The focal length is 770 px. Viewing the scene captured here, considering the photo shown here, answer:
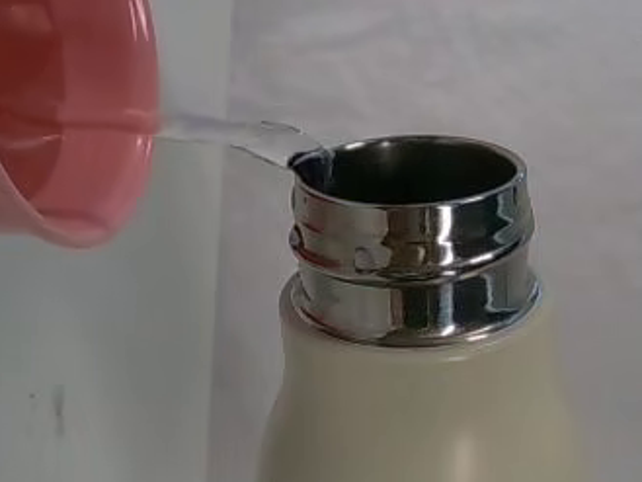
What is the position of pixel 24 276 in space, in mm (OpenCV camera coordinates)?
(-98, 12, 265)

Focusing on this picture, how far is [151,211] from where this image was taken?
0.367 m

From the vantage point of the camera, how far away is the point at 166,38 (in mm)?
395

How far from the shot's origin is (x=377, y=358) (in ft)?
0.412

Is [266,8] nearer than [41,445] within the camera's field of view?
No

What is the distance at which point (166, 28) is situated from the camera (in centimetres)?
39.5

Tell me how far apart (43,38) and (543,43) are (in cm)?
43.5

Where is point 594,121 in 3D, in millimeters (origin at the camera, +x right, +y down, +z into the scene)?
(183, -80, 508)

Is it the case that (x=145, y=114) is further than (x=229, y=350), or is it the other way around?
(x=229, y=350)

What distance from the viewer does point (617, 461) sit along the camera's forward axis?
0.446 metres

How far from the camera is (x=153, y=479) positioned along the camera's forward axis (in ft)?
1.170

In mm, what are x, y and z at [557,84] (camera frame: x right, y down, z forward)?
(161, -106, 519)

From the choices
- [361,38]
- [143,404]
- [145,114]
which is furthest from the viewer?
[361,38]

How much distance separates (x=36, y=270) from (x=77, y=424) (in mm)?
62

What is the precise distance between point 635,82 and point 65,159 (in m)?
0.451

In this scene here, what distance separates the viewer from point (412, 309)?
0.401 ft

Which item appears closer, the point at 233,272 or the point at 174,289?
the point at 174,289

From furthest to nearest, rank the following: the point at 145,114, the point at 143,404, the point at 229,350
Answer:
the point at 229,350, the point at 143,404, the point at 145,114

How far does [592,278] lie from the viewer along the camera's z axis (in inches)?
18.87

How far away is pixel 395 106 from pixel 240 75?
0.113 metres

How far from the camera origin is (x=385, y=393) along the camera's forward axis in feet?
0.413

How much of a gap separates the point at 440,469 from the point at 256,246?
0.407m

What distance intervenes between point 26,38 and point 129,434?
0.215 m
